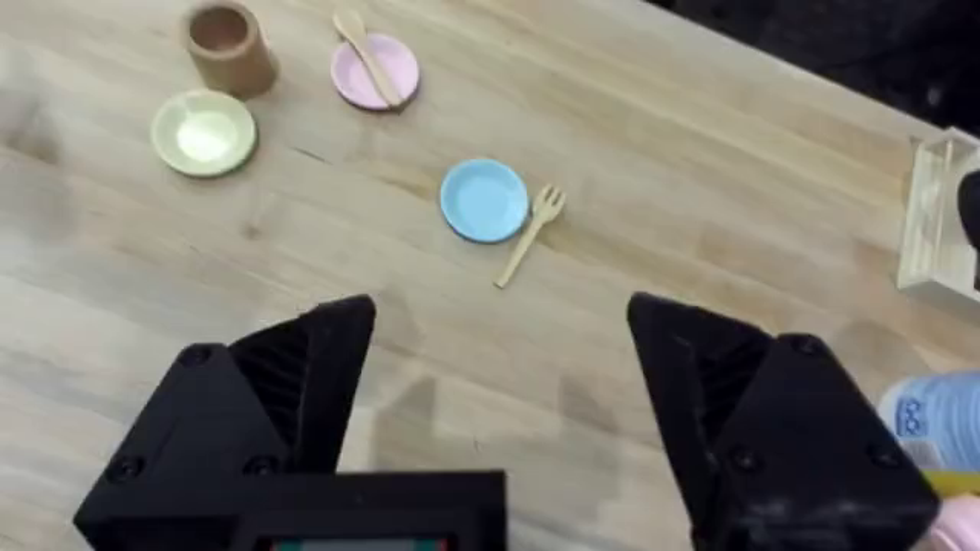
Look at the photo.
Q1. Would you mind estimating how wide the yellow-green plate @ (204,132) is? Round it. Answer in a sentence.
A1. The yellow-green plate @ (204,132) is roughly 8 centimeters across.

